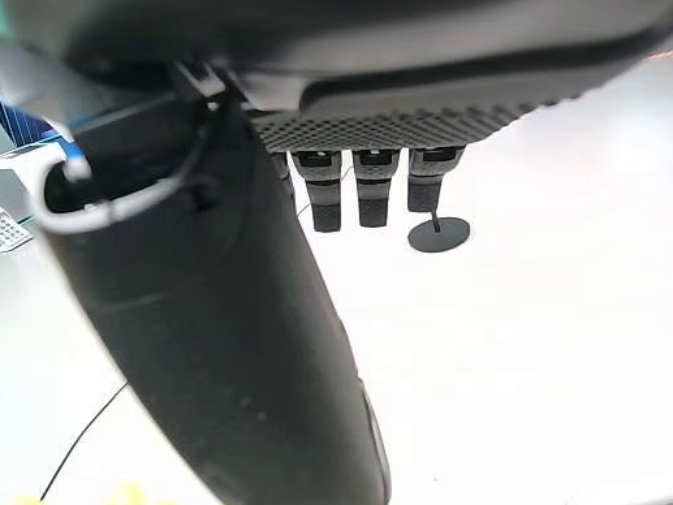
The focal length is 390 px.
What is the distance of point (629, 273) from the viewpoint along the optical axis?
45.24 inches

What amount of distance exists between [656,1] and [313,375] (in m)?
0.075

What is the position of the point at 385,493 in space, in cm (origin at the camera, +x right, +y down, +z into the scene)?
(1.3, 6.3, 10.2)

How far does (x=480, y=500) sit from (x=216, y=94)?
36.60 inches

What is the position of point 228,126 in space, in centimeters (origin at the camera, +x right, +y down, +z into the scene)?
(-1.6, -1.9, 5.8)

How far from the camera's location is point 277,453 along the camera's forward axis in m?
0.075

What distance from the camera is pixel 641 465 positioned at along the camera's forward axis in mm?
744

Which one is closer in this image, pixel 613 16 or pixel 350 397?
pixel 613 16

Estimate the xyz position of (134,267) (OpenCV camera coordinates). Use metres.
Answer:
(-0.029, 0.002, 0.055)

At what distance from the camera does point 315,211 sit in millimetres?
161

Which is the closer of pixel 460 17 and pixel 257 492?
pixel 460 17

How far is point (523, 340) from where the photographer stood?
1.066m

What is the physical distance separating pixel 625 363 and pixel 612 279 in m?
0.314

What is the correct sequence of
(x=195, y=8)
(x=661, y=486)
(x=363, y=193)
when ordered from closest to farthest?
(x=195, y=8), (x=363, y=193), (x=661, y=486)

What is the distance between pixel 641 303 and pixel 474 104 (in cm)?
126.8

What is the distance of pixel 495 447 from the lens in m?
0.852

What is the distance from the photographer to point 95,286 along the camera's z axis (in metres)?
0.057

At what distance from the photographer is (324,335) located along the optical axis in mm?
76

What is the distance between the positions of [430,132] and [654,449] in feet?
3.231

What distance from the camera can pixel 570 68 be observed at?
57 mm

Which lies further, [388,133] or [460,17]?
[388,133]

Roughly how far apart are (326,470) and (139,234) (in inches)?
2.39

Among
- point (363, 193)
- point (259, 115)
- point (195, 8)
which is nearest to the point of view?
point (195, 8)
